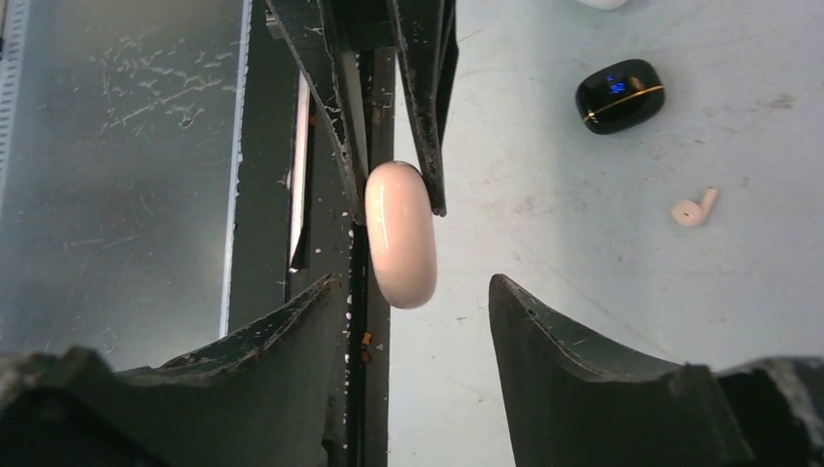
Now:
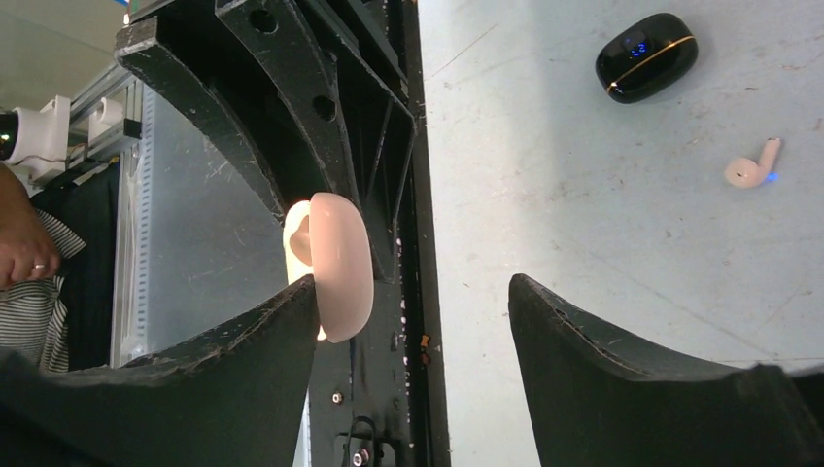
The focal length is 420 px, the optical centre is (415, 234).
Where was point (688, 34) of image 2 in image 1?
[659, 84]
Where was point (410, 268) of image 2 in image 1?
[359, 261]
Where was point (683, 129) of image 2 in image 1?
[642, 167]
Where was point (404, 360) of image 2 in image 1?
[346, 358]
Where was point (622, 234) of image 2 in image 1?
[579, 253]
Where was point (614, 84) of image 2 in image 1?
[592, 114]
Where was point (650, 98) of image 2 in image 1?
[618, 133]
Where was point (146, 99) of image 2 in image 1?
[12, 12]
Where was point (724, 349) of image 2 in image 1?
hidden
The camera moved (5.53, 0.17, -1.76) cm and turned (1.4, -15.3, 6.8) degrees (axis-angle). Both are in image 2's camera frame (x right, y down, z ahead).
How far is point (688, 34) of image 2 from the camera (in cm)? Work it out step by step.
In image 1: (659, 84)
Lens distortion: small
Corrected for the turn = (659, 84) rotated by (-1.4, 15.3, -6.8) degrees = (812, 23)
Parallax in x = 812 - 688 = 124 px
Pixels from centre = 812 - 415 = 397 px
Depth = (focal length × move right - pixels from centre × move ahead) / parallax = (420 × 5.53 - 397 × (-1.76)) / 124 = (2322.6 - (-698.72)) / 124 = 3021.32 / 124 = 24.4 cm
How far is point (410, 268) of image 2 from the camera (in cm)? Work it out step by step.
In image 1: (359, 261)
Lens distortion: small
Corrected for the turn = (359, 261) rotated by (-1.4, 15.3, -6.8) degrees = (476, 271)
Parallax in x = 476 - 410 = 66 px
Pixels from centre = 476 - 415 = 61 px
Depth = (focal length × move right - pixels from centre × move ahead) / parallax = (420 × 5.53 - 61 × (-1.76)) / 66 = (2322.6 - (-107.36)) / 66 = 2429.96 / 66 = 36.8 cm
